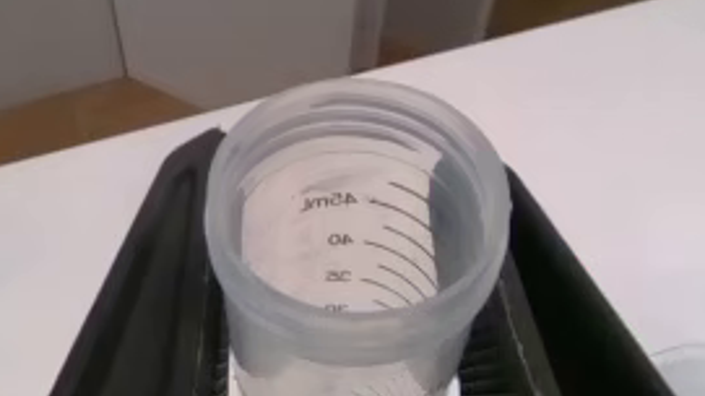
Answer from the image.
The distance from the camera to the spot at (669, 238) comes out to 40.7cm.
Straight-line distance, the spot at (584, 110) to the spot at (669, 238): 8.0cm.
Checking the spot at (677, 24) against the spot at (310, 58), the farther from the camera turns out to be the spot at (310, 58).
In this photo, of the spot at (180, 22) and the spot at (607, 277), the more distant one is the spot at (180, 22).
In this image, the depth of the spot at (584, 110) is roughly 44.7cm.
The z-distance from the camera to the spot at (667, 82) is 46.5cm.
